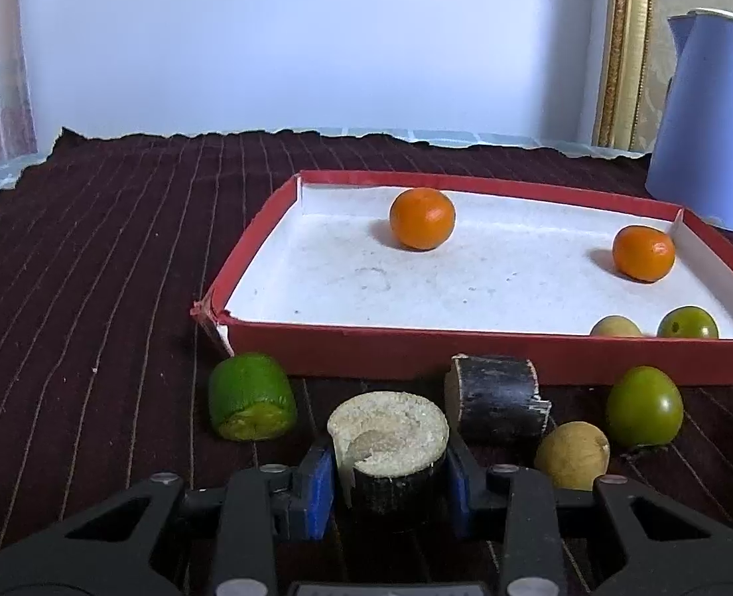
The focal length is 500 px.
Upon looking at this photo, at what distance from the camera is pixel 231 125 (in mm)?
930

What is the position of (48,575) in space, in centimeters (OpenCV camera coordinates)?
(-4.8, 4.0, 5.4)

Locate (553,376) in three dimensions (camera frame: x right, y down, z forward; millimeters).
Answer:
(82, 34, 205)

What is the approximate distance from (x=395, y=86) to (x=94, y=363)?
0.793 metres

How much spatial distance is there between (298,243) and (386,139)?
0.998ft

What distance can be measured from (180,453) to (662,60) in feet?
2.932

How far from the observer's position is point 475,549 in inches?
5.65

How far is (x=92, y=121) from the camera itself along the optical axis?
0.936 metres

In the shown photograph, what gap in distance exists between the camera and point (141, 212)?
1.278 ft

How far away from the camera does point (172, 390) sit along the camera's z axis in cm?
20.7

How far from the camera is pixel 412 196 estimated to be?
31.9 cm

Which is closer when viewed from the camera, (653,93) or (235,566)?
(235,566)

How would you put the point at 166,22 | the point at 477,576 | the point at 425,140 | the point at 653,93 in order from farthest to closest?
1. the point at 166,22
2. the point at 653,93
3. the point at 425,140
4. the point at 477,576

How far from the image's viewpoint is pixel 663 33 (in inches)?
25.51

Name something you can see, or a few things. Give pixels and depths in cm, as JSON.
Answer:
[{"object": "tan fruit", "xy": [573, 456], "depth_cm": 15.2}, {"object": "dark striped cloth", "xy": [62, 283], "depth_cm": 28.8}, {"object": "red tray", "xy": [570, 358], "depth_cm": 19.7}, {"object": "green fruit", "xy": [644, 407], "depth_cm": 16.9}]

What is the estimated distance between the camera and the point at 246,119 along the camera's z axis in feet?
3.024

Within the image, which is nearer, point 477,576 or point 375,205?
point 477,576

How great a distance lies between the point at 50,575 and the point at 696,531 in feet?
0.343
